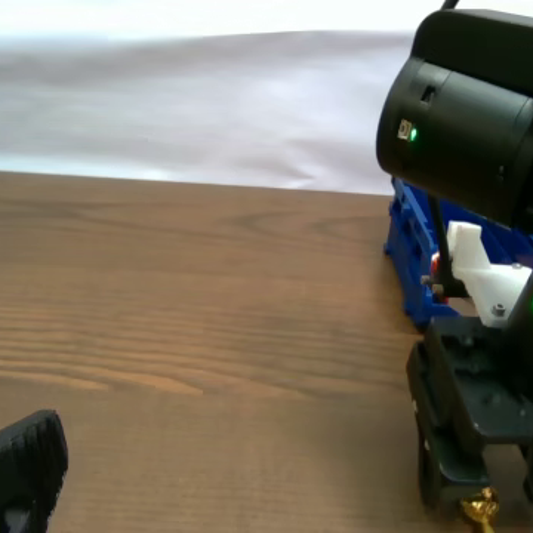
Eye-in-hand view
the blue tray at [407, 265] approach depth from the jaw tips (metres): 0.30
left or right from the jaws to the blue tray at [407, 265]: right
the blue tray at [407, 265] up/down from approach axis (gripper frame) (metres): down by 0.11
